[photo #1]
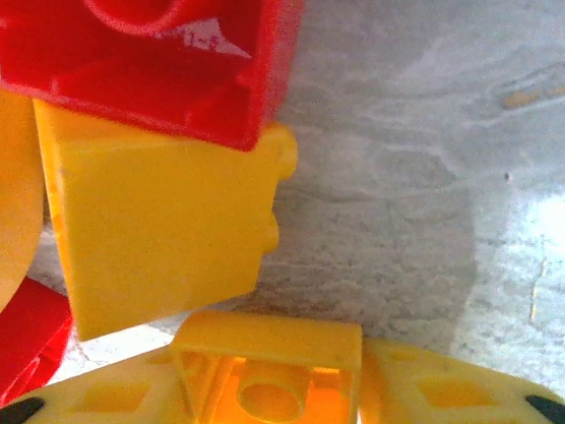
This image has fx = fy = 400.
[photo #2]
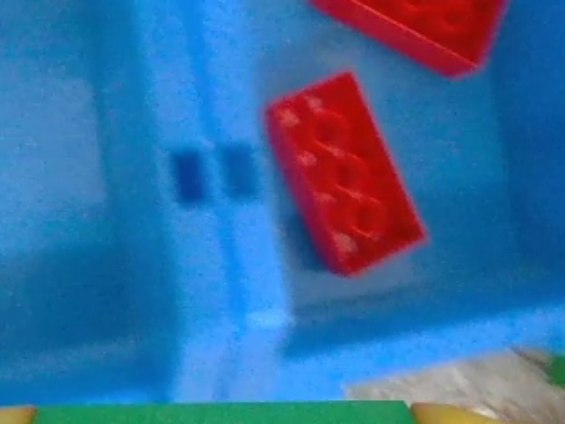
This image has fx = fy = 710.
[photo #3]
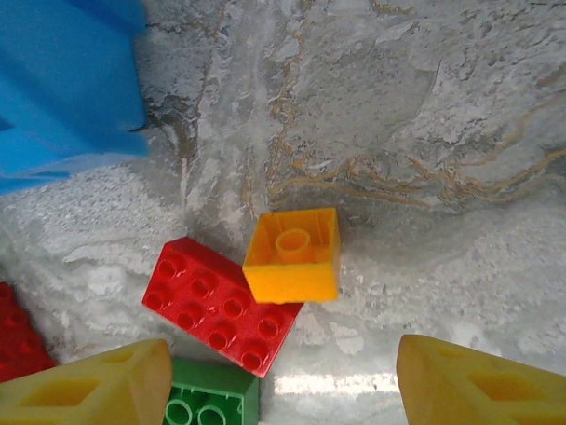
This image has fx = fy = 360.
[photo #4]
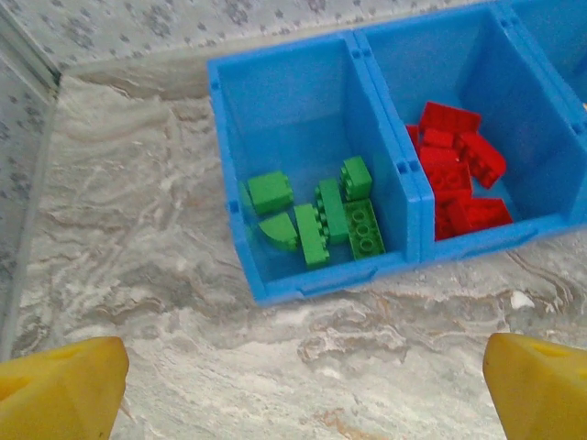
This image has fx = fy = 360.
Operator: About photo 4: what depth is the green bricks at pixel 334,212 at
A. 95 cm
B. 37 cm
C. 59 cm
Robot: B. 37 cm
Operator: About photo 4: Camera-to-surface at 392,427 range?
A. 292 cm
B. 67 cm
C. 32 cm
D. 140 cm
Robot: C. 32 cm
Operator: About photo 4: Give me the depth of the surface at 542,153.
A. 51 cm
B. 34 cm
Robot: B. 34 cm
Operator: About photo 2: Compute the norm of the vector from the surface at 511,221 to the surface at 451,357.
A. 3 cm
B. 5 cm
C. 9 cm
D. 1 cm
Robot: C. 9 cm
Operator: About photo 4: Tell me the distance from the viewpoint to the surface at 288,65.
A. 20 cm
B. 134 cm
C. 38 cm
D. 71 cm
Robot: C. 38 cm
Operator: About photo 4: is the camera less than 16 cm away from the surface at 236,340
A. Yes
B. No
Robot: B. No
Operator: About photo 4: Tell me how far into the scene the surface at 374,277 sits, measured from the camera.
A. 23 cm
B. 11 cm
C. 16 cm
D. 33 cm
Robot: D. 33 cm
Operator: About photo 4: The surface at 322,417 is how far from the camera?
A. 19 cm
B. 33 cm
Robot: B. 33 cm
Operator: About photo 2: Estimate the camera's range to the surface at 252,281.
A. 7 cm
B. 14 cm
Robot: B. 14 cm
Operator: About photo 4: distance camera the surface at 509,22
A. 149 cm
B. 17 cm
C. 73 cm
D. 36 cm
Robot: D. 36 cm
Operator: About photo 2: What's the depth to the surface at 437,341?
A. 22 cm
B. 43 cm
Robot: A. 22 cm
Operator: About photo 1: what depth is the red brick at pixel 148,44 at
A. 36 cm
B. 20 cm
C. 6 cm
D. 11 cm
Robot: C. 6 cm
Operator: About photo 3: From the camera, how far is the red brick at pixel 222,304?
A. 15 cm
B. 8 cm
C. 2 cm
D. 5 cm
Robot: A. 15 cm
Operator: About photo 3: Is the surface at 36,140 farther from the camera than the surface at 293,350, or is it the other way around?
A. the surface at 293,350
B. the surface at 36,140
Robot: A. the surface at 293,350
